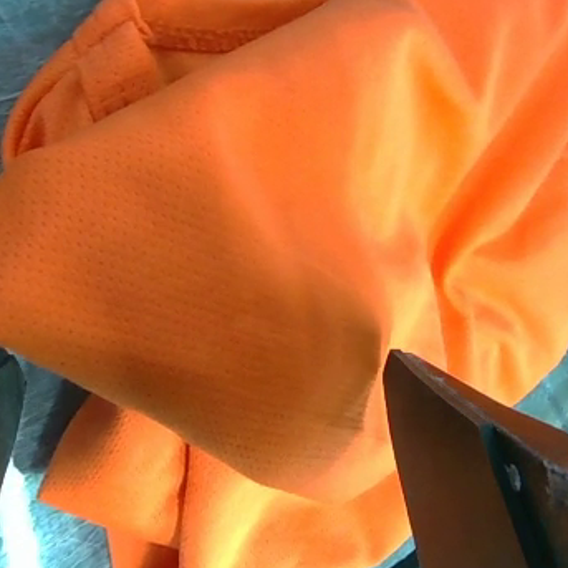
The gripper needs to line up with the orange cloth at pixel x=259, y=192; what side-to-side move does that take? 1.2 centimeters to the right
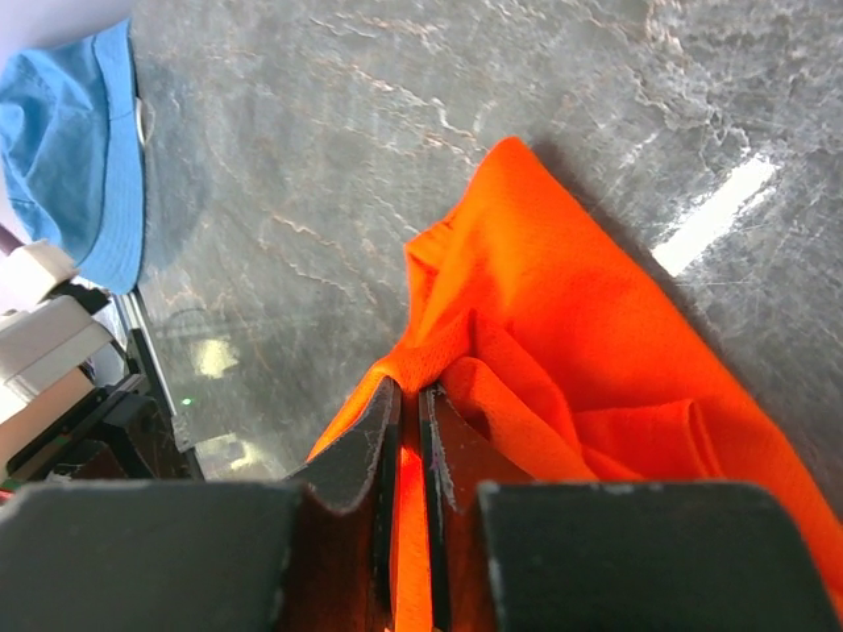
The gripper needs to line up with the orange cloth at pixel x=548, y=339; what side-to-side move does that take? 3.9 centimeters to the right
